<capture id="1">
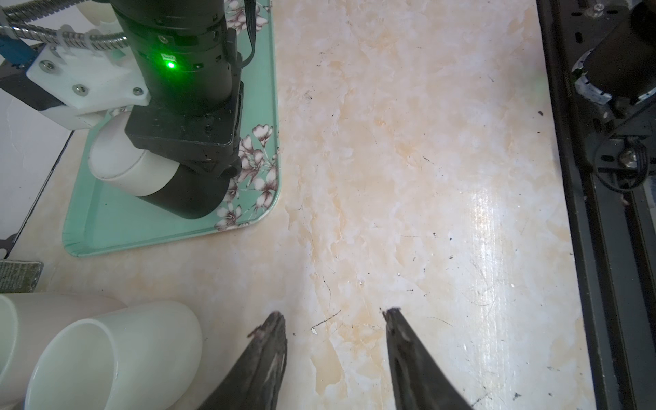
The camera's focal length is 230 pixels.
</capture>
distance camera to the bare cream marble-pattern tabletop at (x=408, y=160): 26.9 cm
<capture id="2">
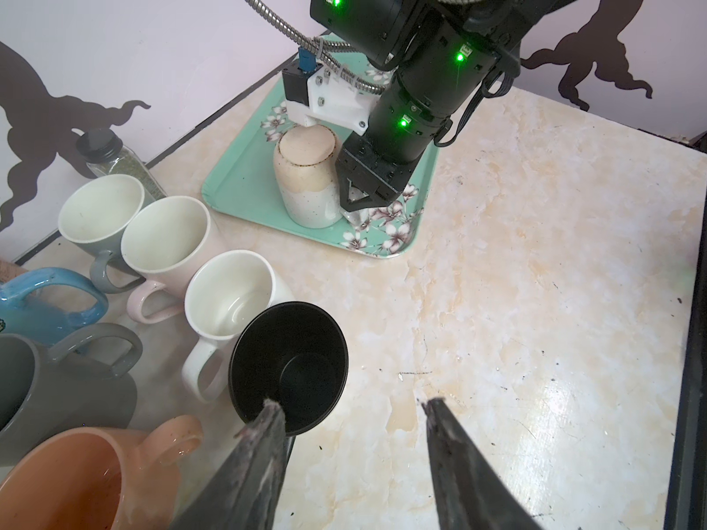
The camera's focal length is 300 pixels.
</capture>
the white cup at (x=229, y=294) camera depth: 32.9 cm
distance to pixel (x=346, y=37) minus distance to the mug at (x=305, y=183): -12.6 cm
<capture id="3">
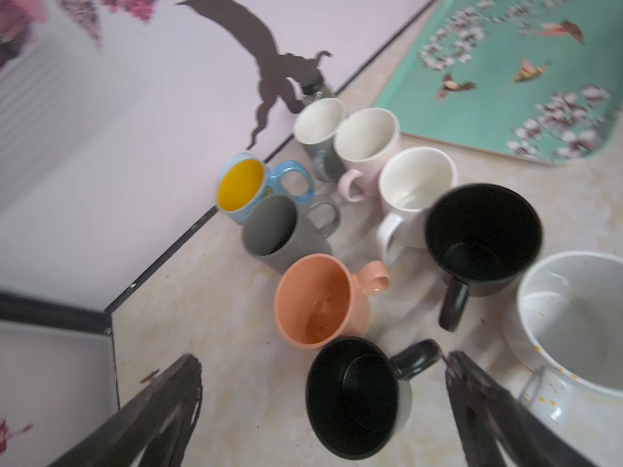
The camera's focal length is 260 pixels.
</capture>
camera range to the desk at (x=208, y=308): 44.6 cm
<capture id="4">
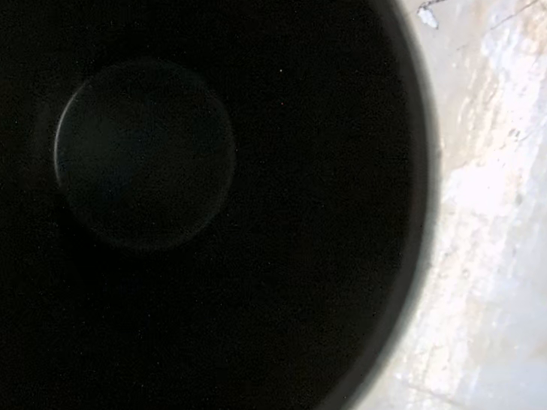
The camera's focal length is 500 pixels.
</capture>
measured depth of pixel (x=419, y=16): 17.4 cm
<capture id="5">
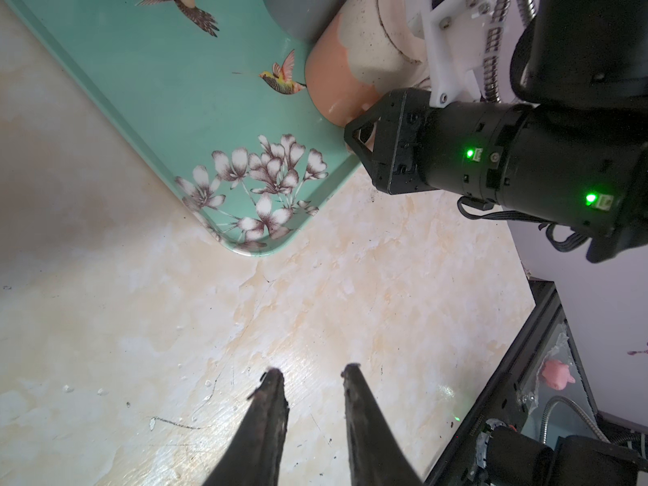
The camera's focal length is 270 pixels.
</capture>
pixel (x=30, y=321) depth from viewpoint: 15.9 cm
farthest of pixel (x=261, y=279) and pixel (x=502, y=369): Pixel (x=502, y=369)
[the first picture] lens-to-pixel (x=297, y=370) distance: 22.3 cm
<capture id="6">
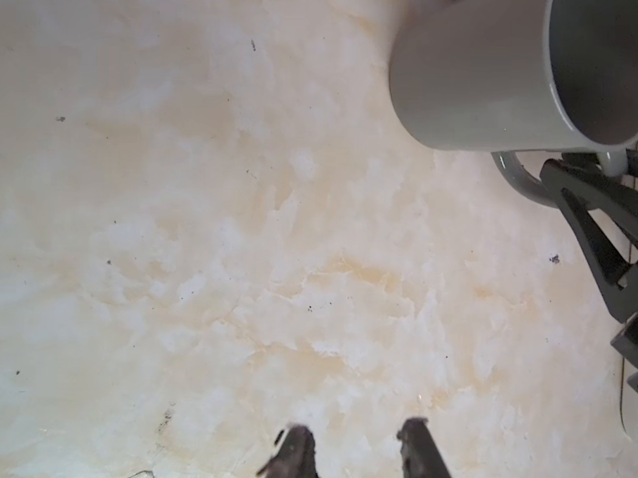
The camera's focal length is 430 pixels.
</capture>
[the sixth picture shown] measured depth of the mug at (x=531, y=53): 15.7 cm
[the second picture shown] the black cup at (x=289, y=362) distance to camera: 31.0 cm
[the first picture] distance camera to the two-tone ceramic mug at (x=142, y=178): 19.9 cm
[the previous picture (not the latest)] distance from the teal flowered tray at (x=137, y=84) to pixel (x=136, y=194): 7.9 cm
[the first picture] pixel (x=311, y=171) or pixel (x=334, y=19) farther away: Pixel (x=334, y=19)
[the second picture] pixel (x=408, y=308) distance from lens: 34.5 cm
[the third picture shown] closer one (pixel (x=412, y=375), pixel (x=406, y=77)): Pixel (x=412, y=375)
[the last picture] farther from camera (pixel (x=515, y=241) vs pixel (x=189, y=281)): Pixel (x=515, y=241)
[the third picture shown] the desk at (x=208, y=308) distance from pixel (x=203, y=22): 42.8 cm
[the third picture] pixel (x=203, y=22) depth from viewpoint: 40.2 cm
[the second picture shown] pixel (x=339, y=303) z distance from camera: 34.9 cm
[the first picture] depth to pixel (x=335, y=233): 25.8 cm
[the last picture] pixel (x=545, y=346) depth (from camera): 33.0 cm
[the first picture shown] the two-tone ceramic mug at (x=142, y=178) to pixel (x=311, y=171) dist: 16.6 cm
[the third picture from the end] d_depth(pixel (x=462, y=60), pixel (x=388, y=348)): 10.5 cm
